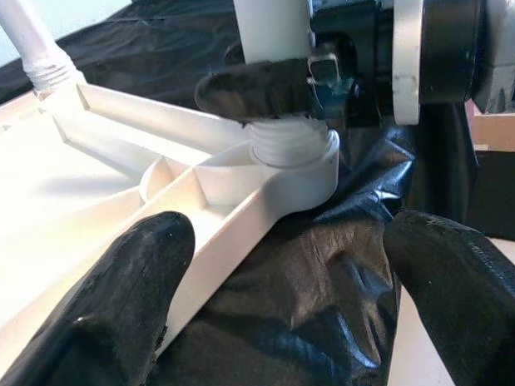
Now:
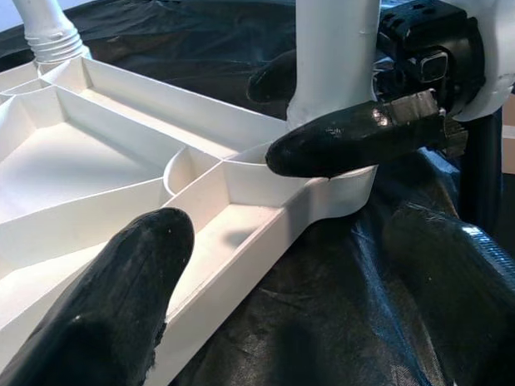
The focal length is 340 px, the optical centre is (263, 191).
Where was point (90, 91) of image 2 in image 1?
[87, 112]
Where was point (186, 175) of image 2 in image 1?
[162, 182]
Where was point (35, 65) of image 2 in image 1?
[35, 94]
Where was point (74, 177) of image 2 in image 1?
[70, 193]
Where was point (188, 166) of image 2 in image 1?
[165, 174]
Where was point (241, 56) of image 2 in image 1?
[221, 66]
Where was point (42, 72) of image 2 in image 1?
[42, 100]
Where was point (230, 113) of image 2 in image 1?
[204, 122]
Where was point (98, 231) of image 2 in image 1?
[91, 238]
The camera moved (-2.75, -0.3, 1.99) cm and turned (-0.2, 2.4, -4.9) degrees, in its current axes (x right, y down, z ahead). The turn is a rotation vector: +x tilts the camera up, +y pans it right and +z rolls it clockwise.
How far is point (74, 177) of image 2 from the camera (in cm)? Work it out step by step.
Same point in image 1: (70, 193)
Lens distortion: small
Without the rotation = (70, 193) rotated by (0.2, -2.4, 4.9) degrees = (51, 174)
Shift in x = 51 - 74 = -23 px
Pixels from centre = 51 - 263 = -212 px
Depth = (focal length · move right - pixels from centre · move ahead) / shift = (340 · (-2.75) - (-212) · 1.99) / (-23) = (-935 - (-421.88)) / (-23) = -513.12 / (-23) = 22.3 cm
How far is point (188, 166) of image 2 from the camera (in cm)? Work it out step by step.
Same point in image 1: (165, 174)
Lens distortion: small
Without the rotation = (165, 174) rotated by (0.2, -2.4, 4.9) degrees = (151, 164)
Shift in x = 151 - 188 = -37 px
Pixels from centre = 151 - 263 = -112 px
Depth = (focal length · move right - pixels from centre · move ahead) / shift = (340 · (-2.75) - (-112) · 1.99) / (-37) = (-935 - (-222.88)) / (-37) = -712.12 / (-37) = 19.2 cm
